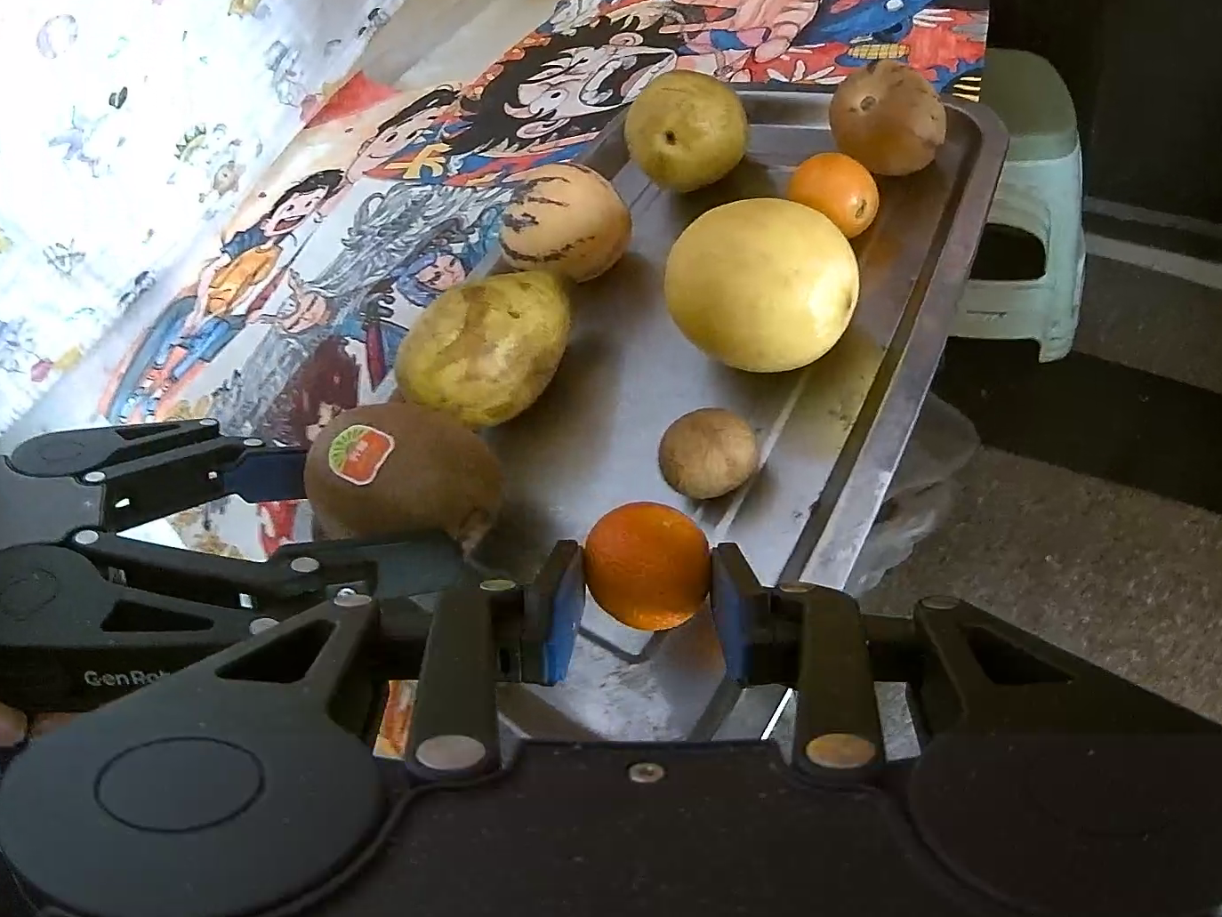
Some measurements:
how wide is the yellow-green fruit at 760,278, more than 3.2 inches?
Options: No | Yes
No
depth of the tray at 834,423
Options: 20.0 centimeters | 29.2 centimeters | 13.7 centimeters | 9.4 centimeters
20.0 centimeters
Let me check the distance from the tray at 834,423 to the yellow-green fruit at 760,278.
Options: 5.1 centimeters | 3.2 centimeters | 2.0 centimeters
5.1 centimeters
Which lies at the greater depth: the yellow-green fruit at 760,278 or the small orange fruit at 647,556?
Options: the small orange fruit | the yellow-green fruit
the yellow-green fruit
